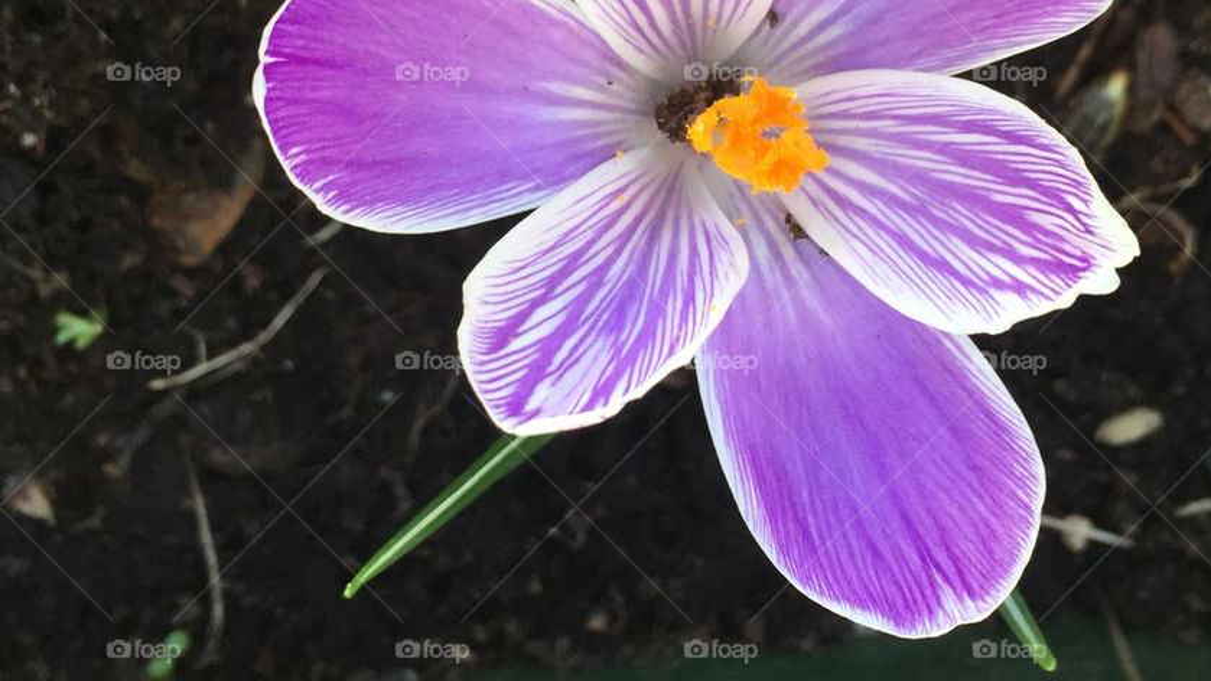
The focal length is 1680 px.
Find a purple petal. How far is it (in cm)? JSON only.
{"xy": [866, 446], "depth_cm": 14.6}
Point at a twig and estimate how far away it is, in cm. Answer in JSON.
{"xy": [210, 563], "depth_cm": 20.4}
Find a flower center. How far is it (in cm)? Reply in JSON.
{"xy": [758, 137], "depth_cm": 13.6}
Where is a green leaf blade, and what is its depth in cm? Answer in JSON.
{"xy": [449, 504], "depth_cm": 15.8}
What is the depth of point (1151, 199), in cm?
20.5
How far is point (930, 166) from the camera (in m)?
0.140
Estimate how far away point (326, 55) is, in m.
0.132
